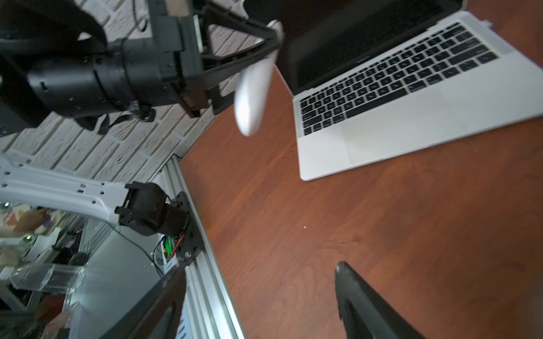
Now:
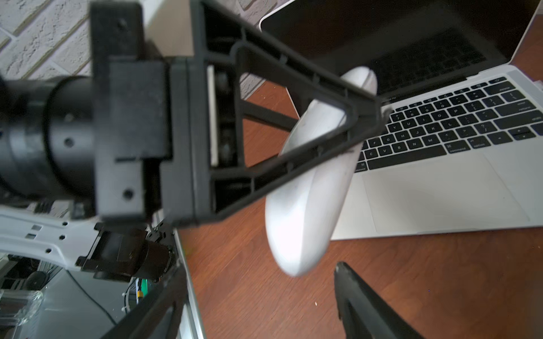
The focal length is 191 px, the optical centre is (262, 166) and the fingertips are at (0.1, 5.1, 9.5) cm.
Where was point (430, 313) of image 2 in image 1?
[392, 213]
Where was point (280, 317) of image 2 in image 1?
[277, 243]
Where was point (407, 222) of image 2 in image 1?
[374, 151]
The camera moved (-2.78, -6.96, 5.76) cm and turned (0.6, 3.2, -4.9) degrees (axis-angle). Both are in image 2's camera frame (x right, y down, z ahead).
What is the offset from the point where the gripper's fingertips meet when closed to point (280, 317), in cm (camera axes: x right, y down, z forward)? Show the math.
Match in image 1: (277, 243)
Lens distortion: small
With the camera's turn undone = (277, 243) rotated by (-0.6, -3.2, 4.9) degrees = (260, 246)
Disparity in y = 246 − 317 = -71 px
Pixels from centre = 246 − 166 = 80 px
Depth = (focal length × move down − pixels from centre × move ahead) / disparity = (191 × (-6.96) − 80 × 5.76) / (-71) = (-1329.36 − 460.8) / (-71) = -1790.16 / (-71) = 25.2 cm
Right of the camera ≈ 2.4 cm
Down from the camera ≈ 18.7 cm
From the fingertips = (right, down, depth) − fingertips = (2.4, 18.7, 25.2) − (0.1, 5.1, 9.5) = (2.3, 13.6, 15.7) cm
Is that point where the fingertips would close? no
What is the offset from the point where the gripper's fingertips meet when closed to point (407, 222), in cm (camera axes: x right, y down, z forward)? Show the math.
Match in image 1: (374, 151)
Lens distortion: small, but non-square pixels can throw off triangulation
Depth by eye ≈ 24.3 cm
Right of the camera ≈ 18.6 cm
Down from the camera ≈ 6.6 cm
From the fingertips = (right, down, depth) − fingertips = (18.6, 6.6, 24.3) − (0.1, 5.1, 9.5) = (18.5, 1.5, 14.8) cm
Is that point where the fingertips would close? no
